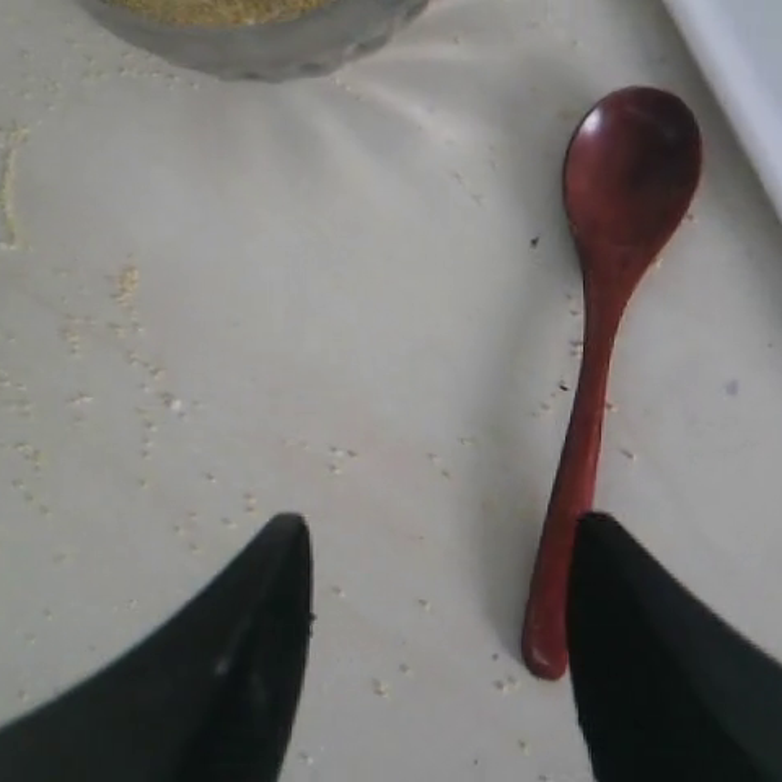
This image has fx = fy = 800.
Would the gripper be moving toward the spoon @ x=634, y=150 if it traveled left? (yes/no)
No
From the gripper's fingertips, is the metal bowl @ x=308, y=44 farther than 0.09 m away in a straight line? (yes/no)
Yes
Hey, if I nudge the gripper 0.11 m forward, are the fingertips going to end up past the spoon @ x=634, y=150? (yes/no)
No
